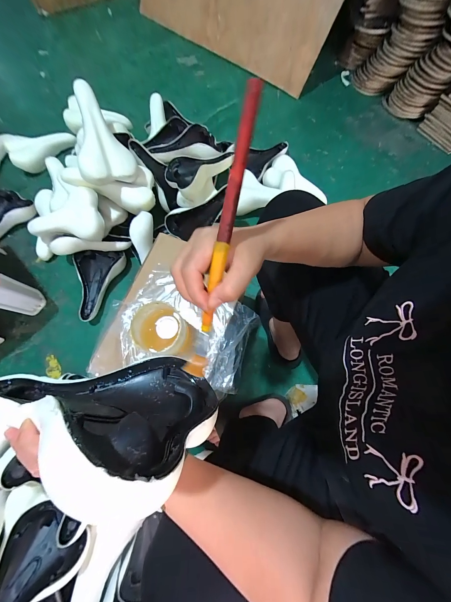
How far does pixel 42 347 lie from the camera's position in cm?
72.9

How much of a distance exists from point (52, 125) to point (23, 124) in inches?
5.13

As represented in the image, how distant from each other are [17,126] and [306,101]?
1.304m

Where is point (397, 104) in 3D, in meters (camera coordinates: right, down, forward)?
(0.778, -0.888, 1.029)

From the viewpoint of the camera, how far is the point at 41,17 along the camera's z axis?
3.518 feet

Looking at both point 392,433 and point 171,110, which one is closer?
point 392,433

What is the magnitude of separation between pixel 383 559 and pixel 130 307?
0.511m

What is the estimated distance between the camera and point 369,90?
42.97 inches

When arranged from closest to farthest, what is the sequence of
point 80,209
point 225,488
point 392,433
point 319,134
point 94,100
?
1. point 392,433
2. point 225,488
3. point 94,100
4. point 80,209
5. point 319,134

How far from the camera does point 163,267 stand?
54.6cm

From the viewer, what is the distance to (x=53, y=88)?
102.5 cm

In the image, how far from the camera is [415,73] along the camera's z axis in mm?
961

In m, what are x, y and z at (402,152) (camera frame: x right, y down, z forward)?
(0.761, -0.636, 0.978)

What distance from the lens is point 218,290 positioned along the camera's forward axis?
0.225m

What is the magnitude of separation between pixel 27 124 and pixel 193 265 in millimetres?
1353

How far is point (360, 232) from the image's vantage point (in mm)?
310

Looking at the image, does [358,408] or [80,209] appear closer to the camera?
[358,408]

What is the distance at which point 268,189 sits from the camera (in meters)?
0.805

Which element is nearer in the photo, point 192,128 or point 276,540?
point 276,540

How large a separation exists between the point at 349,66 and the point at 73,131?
53.26 inches

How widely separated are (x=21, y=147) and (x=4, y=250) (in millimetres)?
404

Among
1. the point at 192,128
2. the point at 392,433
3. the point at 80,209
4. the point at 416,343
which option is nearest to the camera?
the point at 392,433

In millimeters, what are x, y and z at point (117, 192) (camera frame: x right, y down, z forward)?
(-335, -336, 711)
